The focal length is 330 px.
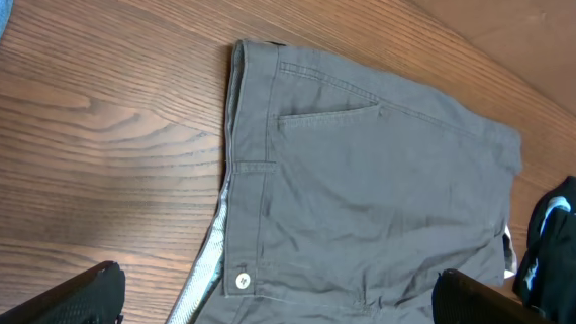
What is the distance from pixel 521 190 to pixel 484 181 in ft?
0.441

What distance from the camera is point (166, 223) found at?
303mm

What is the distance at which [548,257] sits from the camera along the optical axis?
604mm

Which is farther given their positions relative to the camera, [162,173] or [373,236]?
[373,236]

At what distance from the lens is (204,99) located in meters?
0.318

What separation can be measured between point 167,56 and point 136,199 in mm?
134

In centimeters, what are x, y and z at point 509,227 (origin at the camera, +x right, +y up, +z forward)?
(39.6, -11.7, 58.8)

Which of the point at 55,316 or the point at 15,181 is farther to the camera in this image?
the point at 15,181

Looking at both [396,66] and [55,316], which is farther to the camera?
[396,66]

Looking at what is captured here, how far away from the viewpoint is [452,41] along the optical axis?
1.628 ft

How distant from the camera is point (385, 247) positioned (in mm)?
423

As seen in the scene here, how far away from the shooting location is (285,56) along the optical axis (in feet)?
1.132

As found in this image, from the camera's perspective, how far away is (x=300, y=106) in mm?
367

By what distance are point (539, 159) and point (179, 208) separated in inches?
26.23

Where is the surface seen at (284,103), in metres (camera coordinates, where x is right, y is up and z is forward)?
(-0.004, 0.063, 0.357)

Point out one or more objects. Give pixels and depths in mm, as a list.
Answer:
- little white button (242, 279): 326 mm

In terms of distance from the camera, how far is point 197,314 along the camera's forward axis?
31.5cm

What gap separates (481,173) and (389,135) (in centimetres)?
21.1
